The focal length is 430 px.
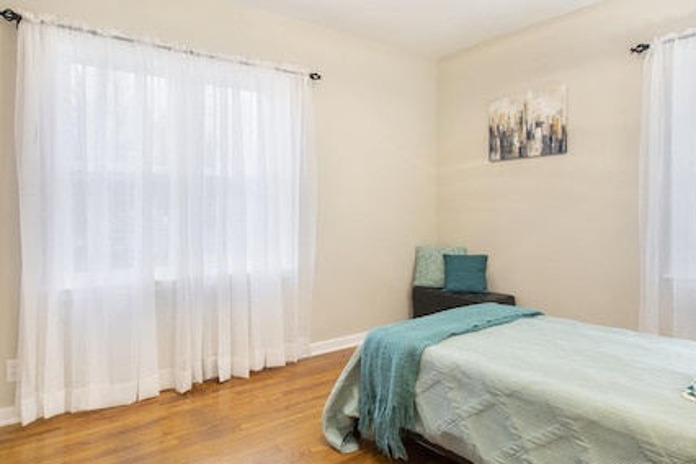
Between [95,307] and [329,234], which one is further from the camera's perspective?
[329,234]

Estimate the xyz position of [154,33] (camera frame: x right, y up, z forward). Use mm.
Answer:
(-1291, 1318, 2648)

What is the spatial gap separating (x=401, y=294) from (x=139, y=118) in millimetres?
2801

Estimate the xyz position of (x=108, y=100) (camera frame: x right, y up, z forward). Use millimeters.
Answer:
(-1466, 803, 2447)

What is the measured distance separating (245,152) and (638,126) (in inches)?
108

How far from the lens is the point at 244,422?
8.18ft

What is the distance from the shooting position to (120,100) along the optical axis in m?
2.48

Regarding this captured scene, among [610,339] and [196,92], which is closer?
[610,339]

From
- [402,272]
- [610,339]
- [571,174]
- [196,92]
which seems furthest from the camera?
[402,272]

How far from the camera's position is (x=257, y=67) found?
3070mm

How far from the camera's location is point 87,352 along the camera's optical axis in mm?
2497

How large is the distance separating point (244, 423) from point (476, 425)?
4.29ft

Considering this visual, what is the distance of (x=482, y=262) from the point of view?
13.0 ft

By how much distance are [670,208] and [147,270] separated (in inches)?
132

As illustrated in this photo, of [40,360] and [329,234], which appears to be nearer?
[40,360]

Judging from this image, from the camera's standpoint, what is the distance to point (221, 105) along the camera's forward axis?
2893mm

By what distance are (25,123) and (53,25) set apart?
0.60m

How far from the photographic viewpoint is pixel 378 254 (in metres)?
4.05

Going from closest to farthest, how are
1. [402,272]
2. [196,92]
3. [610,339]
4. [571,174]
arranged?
1. [610,339]
2. [196,92]
3. [571,174]
4. [402,272]

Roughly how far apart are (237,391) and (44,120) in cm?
204

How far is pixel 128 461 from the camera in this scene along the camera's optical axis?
2075 millimetres

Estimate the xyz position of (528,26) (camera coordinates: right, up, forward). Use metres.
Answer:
(1.50, 1.73, 3.62)

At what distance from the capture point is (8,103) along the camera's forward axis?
221 cm
